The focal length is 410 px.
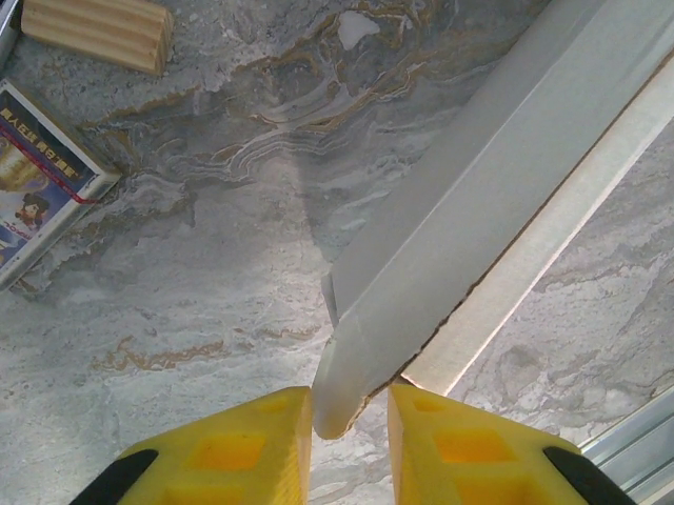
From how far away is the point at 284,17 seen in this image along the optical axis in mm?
212

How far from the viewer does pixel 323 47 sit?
21.6cm

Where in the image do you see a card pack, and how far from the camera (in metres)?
(37, 178), 0.192 metres

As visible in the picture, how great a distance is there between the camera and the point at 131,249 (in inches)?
8.62

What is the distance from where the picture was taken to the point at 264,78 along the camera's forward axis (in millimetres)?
215

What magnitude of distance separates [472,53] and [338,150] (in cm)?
9.1

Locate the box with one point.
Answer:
(494, 190)

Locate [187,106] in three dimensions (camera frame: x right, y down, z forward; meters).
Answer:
(-0.080, -0.076, 0.213)

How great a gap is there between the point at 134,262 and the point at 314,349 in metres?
0.109

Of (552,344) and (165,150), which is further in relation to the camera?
(552,344)

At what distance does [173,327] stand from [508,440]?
7.93 inches

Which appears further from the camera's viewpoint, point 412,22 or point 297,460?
point 412,22

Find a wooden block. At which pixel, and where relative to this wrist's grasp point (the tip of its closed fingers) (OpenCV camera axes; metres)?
(100, 29), offset (-0.114, -0.139, 0.097)

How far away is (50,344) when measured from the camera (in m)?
0.221

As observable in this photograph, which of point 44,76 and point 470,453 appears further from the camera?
point 44,76

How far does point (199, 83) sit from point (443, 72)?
13.0cm

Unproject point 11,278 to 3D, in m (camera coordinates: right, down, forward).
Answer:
(-0.165, 0.013, 0.203)

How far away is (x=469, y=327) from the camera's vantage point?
0.310 feet

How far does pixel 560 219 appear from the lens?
0.097 metres

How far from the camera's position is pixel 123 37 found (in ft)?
0.629
